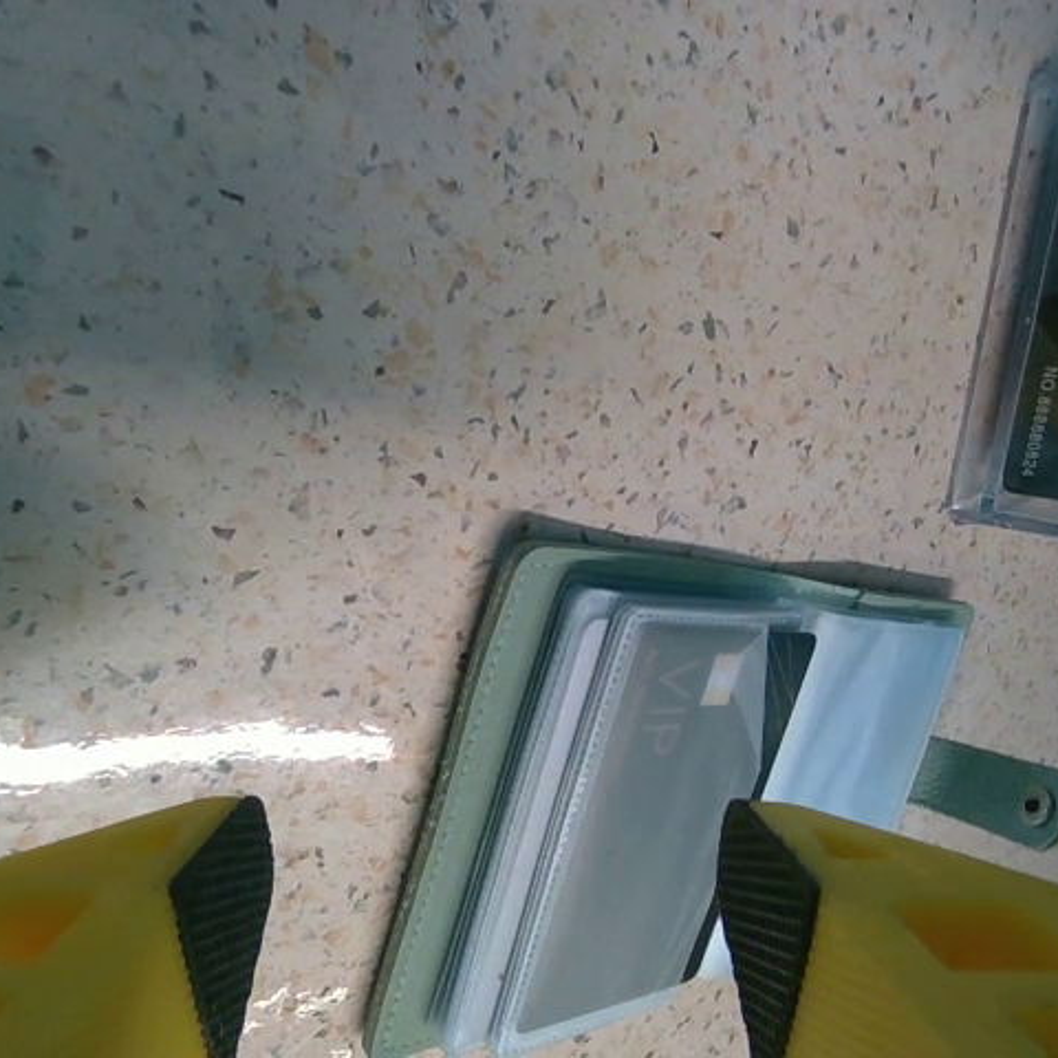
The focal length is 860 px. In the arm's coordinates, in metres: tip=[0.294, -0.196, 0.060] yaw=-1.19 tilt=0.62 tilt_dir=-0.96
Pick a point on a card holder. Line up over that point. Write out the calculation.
Card holder: pixel (858, 706)
Where the gripper would land: (310, 660)
Gap right in the image ≈ 0.128 m
Gap up in the image ≈ -0.045 m
Image right, in the arm's axes = (cos(yaw), sin(yaw)) = (cos(-1.19), sin(-1.19)) = (0.372, -0.928)
Image up, in the arm's axes = (-sin(yaw), cos(yaw)) = (0.928, 0.372)
Move = gap right × image right + gap up × image up = 0.128 × (0.372, -0.928) + (-0.045) × (0.928, 0.372) = (0.006, -0.136) m
New position = tip + move = (0.294, -0.196) + (0.006, -0.136) = (0.300, -0.332) m
Length of the move = √(0.006² + (-0.136)²) = 0.136 m
Already lined up (within 0.02 m)? 0.136 ≥ 0.02, so no
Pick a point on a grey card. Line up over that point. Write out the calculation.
Grey card: pixel (649, 838)
Where the gripper would land: (310, 660)
Gap right in the image ≈ 0.059 m
Gap up in the image ≈ -0.051 m
Image right, in the arm's axes = (cos(yaw), sin(yaw)) = (cos(-1.19), sin(-1.19)) = (0.372, -0.928)
Image up, in the arm's axes = (-sin(yaw), cos(yaw)) = (0.928, 0.372)
Move = gap right × image right + gap up × image up = 0.059 × (0.372, -0.928) + (-0.051) × (0.928, 0.372) = (-0.025, -0.074) m
New position = tip + move = (0.294, -0.196) + (-0.025, -0.074) = (0.269, -0.270) m
Length of the move = √((-0.025)² + (-0.074)²) = 0.078 m
Already lined up (within 0.02 m)? 0.078 ≥ 0.02, so no
